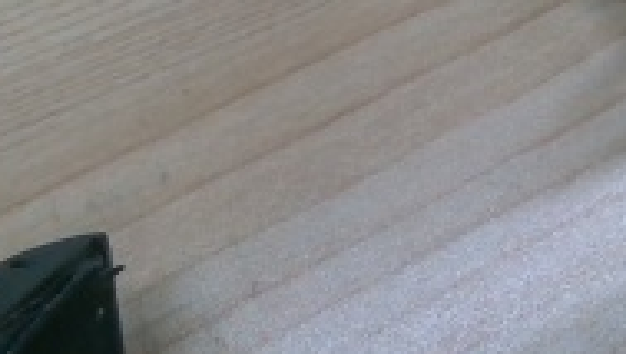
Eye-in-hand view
> Compute the depth of the surface at (207, 203) in camera coordinates. Use centimetres. Just the number.
11.2
> Compute the depth of the surface at (471, 190) in camera coordinates. Use centimetres. Just the number.
10.8
> Compute the depth of the surface at (432, 167) in camera coordinates. Use centimetres. Just the number.
11.0
> Compute the depth of the surface at (455, 299) in camera coordinates. Use centimetres. Just the number.
10.0
> Compute the depth of the surface at (379, 34) in camera coordinates. Use centimetres. Just the number.
12.2
